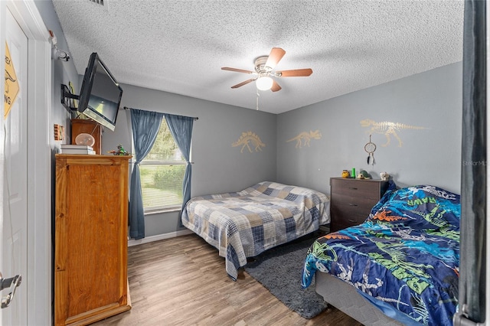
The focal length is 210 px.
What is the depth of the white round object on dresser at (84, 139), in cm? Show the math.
Endpoints: (75, 138), (95, 141)
True size ≈ 18.2 cm
Size in pixels = √((95 - 75)² + (141 - 138)²) = 20 px
Distance from the camera = focal length × true size / size in pixels = 210 × 18.2 / 20 = 191.1 cm
